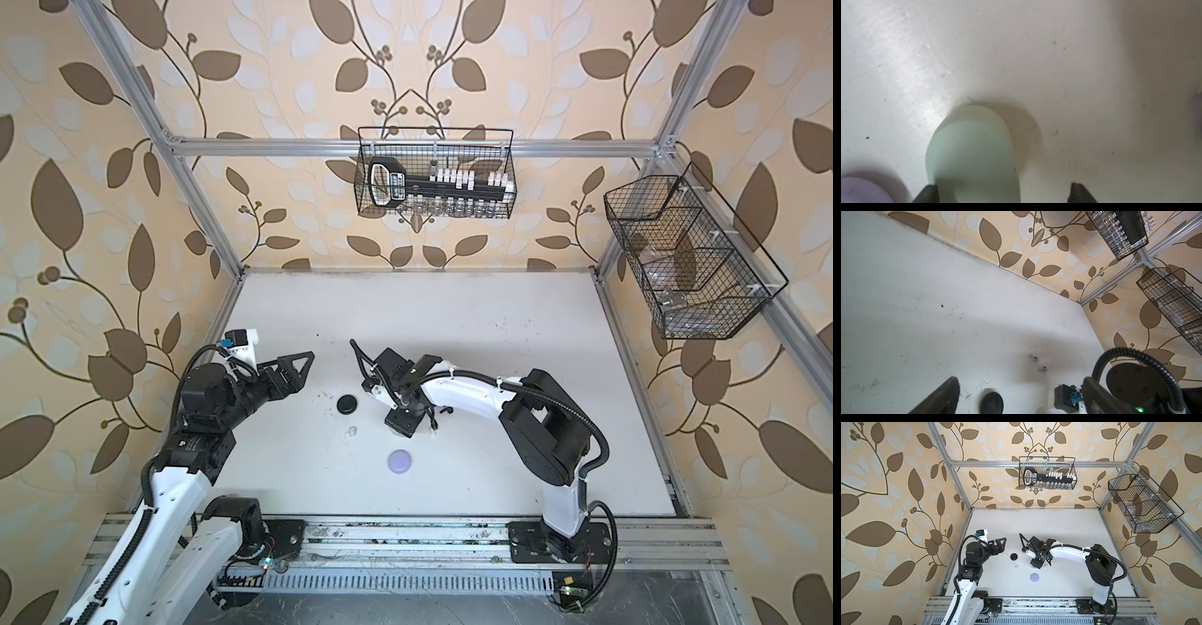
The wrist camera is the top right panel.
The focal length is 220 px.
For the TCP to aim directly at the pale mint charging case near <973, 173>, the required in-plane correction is 1.2 cm left and 0.8 cm up.
